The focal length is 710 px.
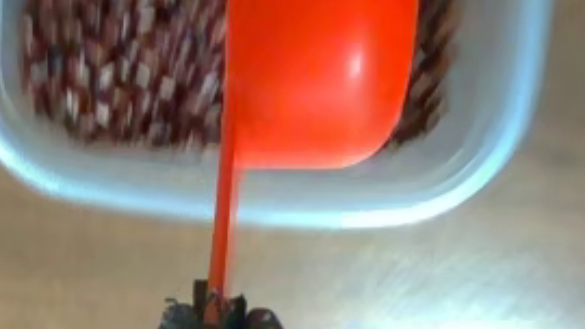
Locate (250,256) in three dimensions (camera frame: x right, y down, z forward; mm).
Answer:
(-17, 36, 284)

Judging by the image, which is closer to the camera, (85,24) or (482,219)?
(85,24)

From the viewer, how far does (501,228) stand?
0.289 metres

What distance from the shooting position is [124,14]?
0.211m

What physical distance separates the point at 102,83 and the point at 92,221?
8.2cm

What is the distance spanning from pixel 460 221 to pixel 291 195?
0.343 feet

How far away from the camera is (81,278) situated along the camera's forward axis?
28.0 cm

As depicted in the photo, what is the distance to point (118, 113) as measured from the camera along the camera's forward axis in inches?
8.41

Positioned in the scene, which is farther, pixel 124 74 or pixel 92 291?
pixel 92 291

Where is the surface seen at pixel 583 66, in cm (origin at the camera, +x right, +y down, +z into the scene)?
(11.1, -3.8, 27.7)

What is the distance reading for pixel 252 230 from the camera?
11.05 inches

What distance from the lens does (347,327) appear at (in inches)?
11.56

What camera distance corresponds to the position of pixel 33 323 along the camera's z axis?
283mm

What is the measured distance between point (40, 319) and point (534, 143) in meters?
0.207

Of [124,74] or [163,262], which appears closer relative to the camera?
[124,74]

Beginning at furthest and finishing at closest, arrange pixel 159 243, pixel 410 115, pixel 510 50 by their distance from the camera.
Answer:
pixel 159 243 > pixel 410 115 > pixel 510 50

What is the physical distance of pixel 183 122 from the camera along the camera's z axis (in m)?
0.219

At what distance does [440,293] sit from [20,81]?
0.599 feet

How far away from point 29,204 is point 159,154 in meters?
0.085

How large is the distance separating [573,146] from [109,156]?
18.0cm

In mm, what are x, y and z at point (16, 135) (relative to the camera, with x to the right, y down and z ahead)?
(-79, -8, 196)

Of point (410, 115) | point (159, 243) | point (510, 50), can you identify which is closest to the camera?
point (510, 50)

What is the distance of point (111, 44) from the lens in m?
0.212
